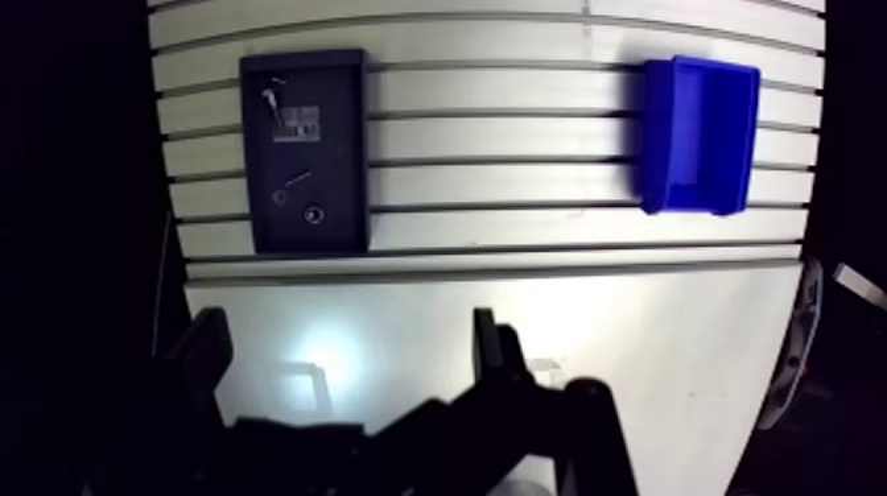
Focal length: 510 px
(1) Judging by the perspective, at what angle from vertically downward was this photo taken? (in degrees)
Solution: 19 deg.
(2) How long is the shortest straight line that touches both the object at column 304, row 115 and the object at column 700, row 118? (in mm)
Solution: 281 mm.
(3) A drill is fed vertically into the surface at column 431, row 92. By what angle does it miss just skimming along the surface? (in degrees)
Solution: 90 deg.
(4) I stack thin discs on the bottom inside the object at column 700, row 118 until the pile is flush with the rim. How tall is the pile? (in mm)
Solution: 73 mm.
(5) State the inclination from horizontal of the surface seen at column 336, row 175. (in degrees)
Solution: 1 deg.
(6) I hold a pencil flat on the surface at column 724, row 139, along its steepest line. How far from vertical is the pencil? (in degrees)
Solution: 5 deg.
